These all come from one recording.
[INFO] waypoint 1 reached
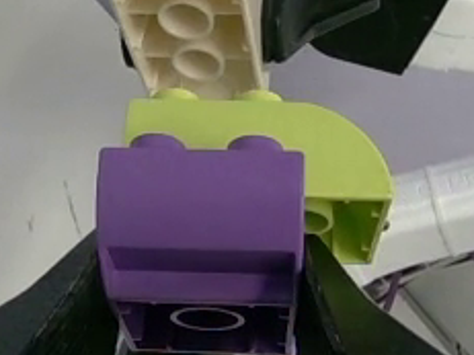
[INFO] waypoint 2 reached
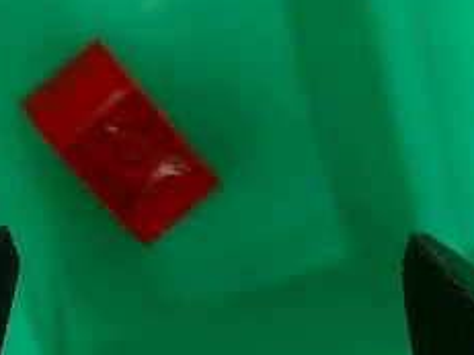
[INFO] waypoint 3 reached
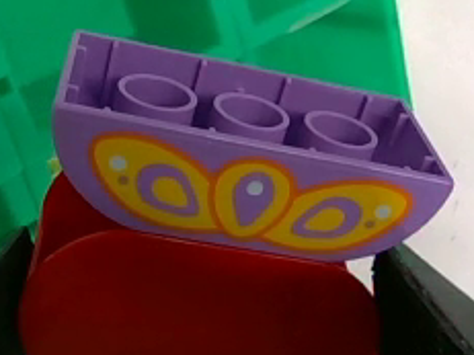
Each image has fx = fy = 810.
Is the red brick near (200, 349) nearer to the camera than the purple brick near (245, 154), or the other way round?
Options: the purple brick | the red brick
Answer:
the purple brick
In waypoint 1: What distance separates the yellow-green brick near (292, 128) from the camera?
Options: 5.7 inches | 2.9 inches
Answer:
5.7 inches
